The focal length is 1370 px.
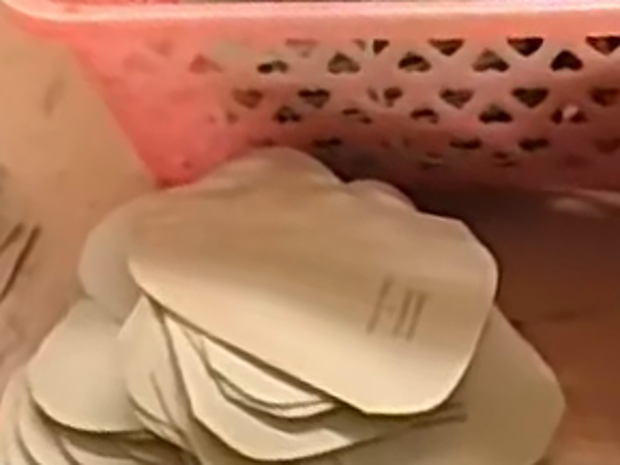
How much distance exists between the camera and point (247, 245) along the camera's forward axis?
20.58 inches

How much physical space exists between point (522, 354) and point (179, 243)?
0.442 ft

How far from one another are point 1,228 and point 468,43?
212 millimetres

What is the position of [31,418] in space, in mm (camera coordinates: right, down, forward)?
(-104, 70, 501)

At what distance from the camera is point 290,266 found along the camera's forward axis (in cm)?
51.5

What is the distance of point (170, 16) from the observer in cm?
52.1

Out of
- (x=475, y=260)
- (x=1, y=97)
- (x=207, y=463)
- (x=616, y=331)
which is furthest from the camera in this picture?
(x=1, y=97)

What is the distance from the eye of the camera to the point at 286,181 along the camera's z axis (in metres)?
0.56

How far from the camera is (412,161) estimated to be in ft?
1.85

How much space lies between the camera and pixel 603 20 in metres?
0.49

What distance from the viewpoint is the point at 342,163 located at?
56.8cm

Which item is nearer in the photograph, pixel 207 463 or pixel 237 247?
pixel 207 463

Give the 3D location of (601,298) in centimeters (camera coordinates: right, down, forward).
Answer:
(12.3, 2.8, 58.9)

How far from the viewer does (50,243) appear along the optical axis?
58.6 centimetres

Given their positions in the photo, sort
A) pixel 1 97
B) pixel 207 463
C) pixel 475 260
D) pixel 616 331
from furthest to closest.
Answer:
pixel 1 97 > pixel 616 331 > pixel 475 260 > pixel 207 463

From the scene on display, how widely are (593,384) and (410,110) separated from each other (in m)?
0.13

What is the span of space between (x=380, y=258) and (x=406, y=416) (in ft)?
0.23

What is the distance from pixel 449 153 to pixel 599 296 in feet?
0.31

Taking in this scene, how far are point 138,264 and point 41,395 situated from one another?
0.06 m

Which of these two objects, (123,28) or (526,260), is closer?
(123,28)

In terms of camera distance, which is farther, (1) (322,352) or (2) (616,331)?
(2) (616,331)

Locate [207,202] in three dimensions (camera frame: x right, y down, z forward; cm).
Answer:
(-4.1, -1.2, 54.2)

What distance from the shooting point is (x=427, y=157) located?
56.1 centimetres
